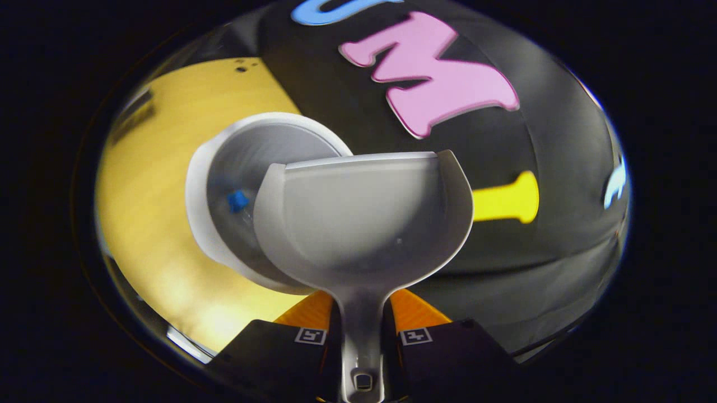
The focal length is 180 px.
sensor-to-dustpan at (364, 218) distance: 16.6 cm
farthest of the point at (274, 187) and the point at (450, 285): the point at (450, 285)
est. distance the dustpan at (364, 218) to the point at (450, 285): 61.6 cm
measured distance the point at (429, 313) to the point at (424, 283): 63.5 cm
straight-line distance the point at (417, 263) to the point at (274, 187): 15.8 cm
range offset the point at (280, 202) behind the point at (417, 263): 3.0 cm
